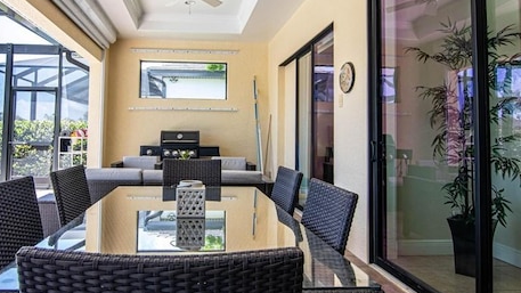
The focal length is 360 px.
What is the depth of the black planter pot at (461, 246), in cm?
226.0
